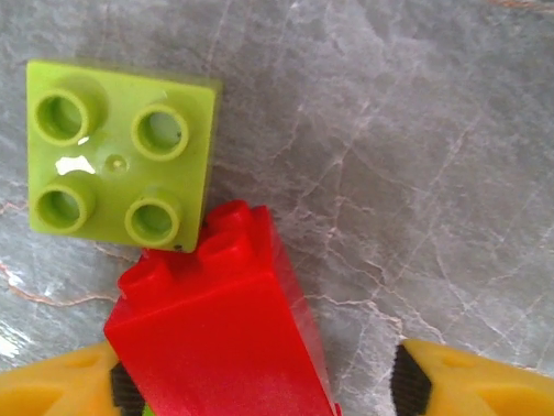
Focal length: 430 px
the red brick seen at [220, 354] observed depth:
8 centimeters
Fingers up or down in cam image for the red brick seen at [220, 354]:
up
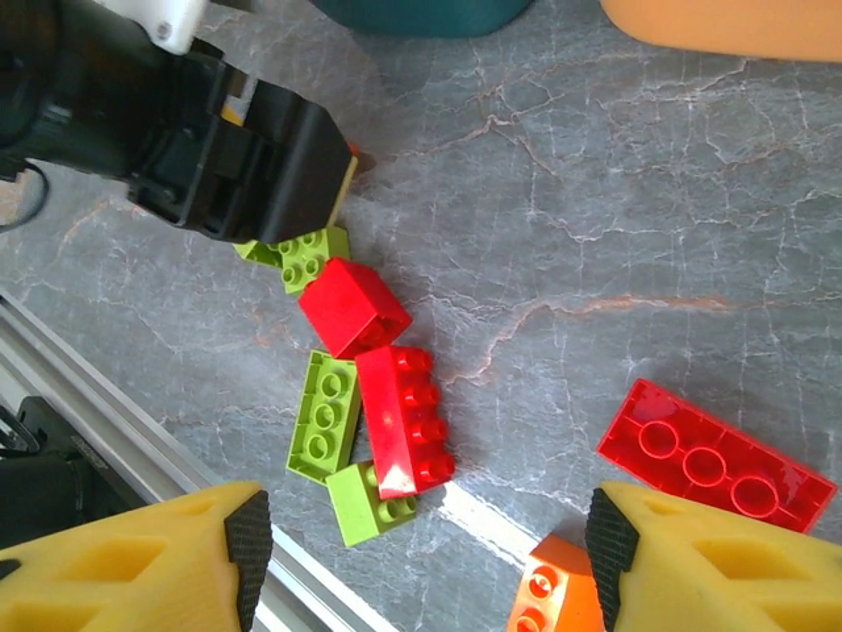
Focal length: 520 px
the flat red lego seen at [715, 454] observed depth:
17 centimeters
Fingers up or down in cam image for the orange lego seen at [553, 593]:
down
